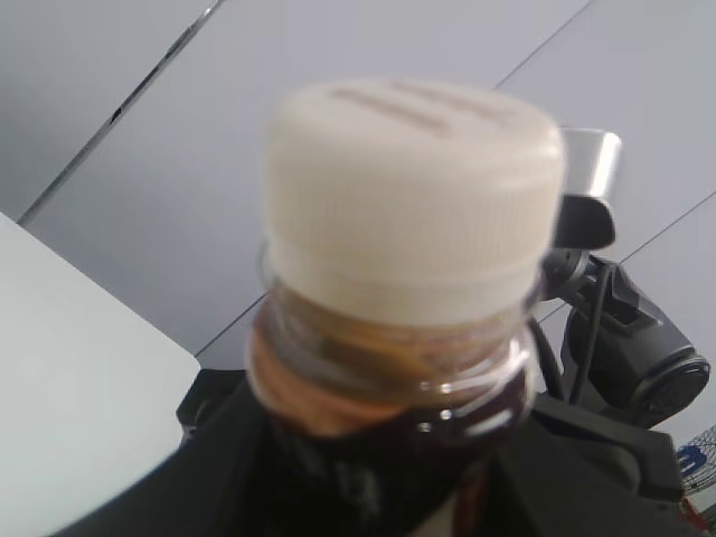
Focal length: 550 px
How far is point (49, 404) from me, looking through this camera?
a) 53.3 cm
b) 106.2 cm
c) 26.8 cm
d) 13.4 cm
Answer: a
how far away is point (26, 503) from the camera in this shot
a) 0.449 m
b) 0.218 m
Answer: a
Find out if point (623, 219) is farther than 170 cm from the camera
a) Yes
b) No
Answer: b
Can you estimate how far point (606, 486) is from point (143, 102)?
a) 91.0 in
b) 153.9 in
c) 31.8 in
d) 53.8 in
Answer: c
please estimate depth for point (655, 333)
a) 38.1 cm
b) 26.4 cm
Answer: a
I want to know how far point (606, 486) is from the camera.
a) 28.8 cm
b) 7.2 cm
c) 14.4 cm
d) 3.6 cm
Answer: b
